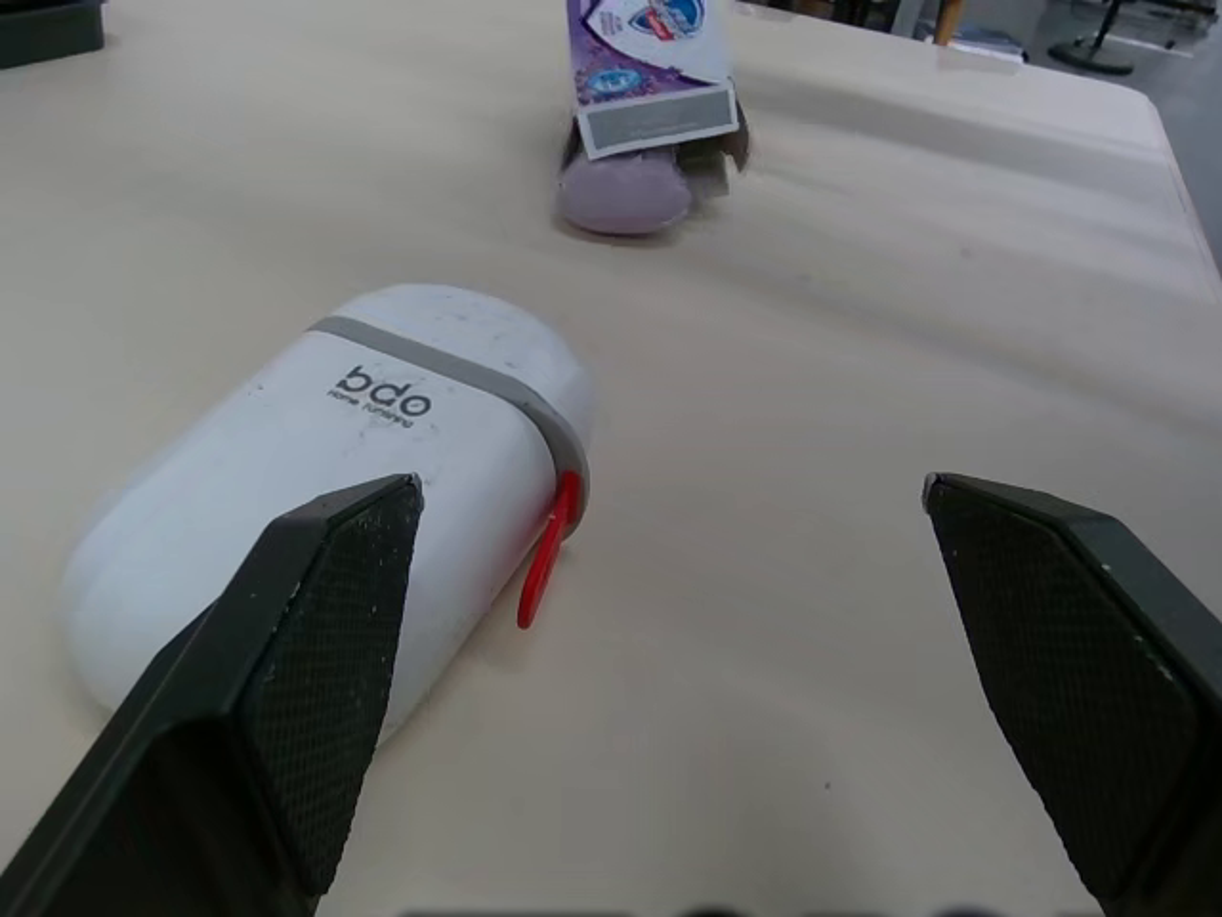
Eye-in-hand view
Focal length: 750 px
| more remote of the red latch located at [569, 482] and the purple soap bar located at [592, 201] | purple soap bar |
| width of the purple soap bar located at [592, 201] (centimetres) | 2.7 |
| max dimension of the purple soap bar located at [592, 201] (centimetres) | 4.8 |
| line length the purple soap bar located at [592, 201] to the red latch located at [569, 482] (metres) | 0.156 |
